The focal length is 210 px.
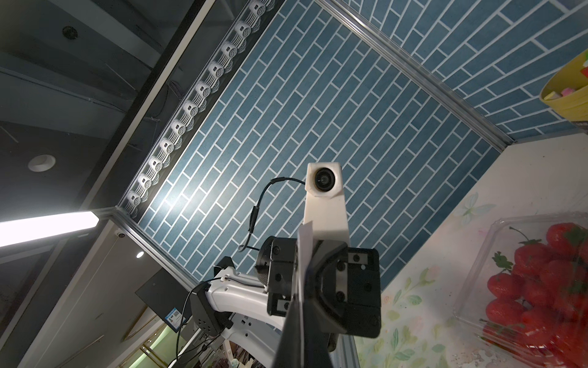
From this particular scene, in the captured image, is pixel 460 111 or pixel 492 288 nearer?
pixel 492 288

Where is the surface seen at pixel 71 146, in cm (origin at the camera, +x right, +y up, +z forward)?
(-192.5, 35.5, 175.8)

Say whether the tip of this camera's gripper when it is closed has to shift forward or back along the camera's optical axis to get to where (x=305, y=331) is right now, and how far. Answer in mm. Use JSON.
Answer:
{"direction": "back", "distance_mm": 22}

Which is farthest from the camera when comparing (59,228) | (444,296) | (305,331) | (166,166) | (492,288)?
(166,166)

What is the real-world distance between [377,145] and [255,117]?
1.420 feet

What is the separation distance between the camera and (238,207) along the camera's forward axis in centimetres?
76.0

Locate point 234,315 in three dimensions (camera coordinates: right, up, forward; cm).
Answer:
(-12.5, -23.3, 41.4)

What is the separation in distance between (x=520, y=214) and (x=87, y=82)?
2.726m

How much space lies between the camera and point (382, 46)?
0.662 m

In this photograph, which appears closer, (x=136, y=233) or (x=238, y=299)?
(x=238, y=299)

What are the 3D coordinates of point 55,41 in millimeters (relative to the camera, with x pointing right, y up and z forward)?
(-1744, 1003, 1496)

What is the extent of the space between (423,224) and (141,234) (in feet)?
3.355

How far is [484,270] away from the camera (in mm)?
350

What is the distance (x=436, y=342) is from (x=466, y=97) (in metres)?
0.623

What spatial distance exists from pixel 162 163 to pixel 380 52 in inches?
33.37

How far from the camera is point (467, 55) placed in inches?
20.18

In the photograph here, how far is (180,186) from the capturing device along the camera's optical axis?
2.555ft

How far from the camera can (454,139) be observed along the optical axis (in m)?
0.663

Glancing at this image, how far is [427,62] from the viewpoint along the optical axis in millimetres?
614

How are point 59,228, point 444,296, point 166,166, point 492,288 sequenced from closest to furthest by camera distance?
point 492,288, point 444,296, point 59,228, point 166,166

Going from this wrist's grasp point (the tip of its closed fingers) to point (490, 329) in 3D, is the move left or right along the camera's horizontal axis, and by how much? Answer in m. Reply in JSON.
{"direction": "right", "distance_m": 0.279}

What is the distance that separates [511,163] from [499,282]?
38.7 centimetres

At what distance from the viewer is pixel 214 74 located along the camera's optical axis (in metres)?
0.726

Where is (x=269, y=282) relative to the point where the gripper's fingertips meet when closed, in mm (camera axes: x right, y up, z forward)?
(-25, -25, 87)

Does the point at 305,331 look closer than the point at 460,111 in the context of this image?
Yes

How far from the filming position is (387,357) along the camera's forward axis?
48.4 cm

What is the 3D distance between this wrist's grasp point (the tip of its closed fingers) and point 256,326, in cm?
39.2
